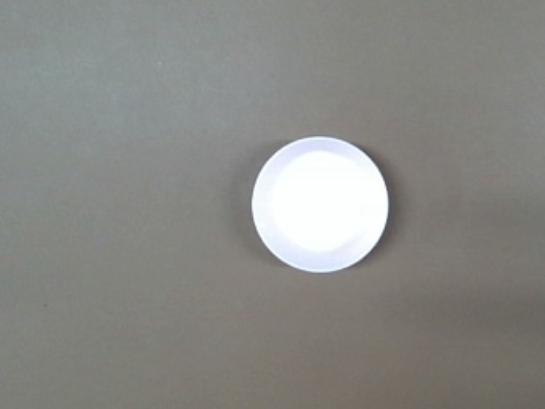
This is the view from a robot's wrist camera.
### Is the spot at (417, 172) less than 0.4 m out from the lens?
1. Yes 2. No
2.

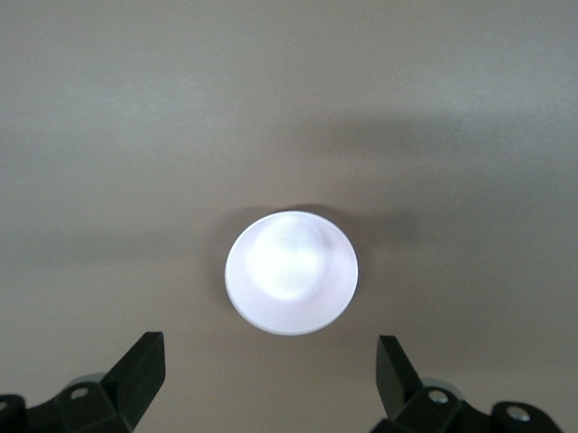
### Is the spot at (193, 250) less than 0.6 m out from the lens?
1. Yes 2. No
1.

